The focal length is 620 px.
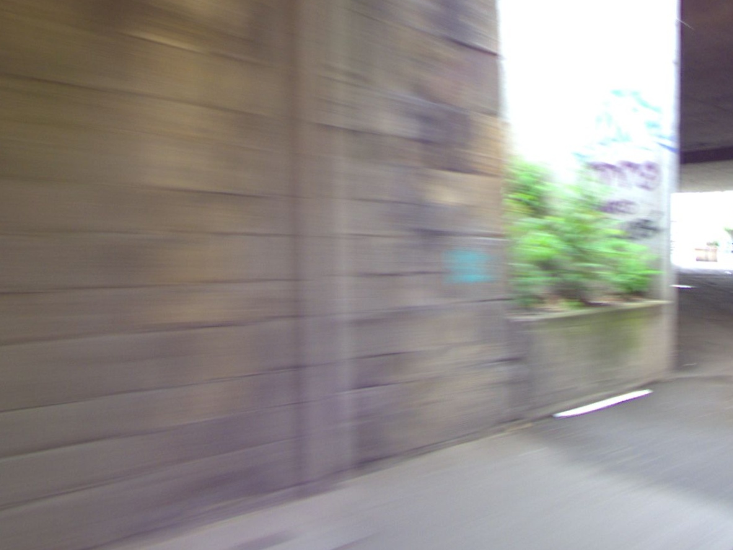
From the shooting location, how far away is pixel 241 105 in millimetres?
3108

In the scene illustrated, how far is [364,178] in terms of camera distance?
3640 millimetres

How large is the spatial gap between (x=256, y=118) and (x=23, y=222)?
1.19 metres

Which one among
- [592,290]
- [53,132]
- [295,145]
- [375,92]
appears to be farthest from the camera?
[592,290]

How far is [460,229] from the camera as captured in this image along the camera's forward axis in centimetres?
418

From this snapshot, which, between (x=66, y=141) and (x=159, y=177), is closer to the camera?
(x=66, y=141)

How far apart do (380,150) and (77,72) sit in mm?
1737

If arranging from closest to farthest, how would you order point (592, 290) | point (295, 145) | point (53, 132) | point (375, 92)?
point (53, 132), point (295, 145), point (375, 92), point (592, 290)

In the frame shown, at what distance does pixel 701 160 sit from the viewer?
75.9 feet

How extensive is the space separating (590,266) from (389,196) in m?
3.00

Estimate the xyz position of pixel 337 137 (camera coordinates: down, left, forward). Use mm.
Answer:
(-766, 167, 3529)

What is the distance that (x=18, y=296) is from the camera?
2491 mm

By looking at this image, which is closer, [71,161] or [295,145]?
[71,161]

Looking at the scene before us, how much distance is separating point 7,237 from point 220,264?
918 millimetres

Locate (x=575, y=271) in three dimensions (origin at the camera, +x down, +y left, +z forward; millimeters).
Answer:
(-34, -1846, 5402)

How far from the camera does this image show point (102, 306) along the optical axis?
2.70 meters

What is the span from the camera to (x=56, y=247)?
258 centimetres

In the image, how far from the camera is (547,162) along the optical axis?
7384 mm

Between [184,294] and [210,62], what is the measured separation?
1.11 meters

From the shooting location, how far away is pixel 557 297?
543 cm

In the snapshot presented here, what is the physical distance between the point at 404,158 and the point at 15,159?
218cm

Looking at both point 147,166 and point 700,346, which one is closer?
point 147,166

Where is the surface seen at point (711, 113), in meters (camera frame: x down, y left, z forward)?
(-3.64, -8.05, 14.10)
